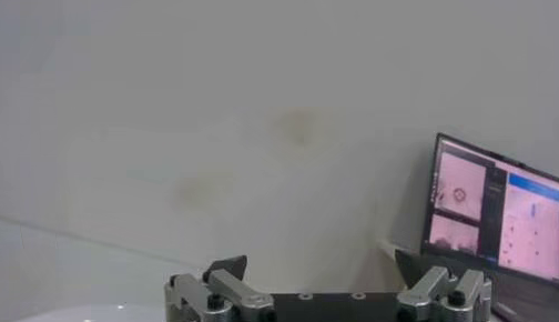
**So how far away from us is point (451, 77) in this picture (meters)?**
0.762 meters

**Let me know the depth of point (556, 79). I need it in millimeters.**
796 millimeters

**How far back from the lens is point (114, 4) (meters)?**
0.674 meters

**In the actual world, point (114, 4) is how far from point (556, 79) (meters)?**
0.937 meters

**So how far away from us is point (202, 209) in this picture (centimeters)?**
71.6 centimeters

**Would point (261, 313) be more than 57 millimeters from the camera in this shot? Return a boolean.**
true

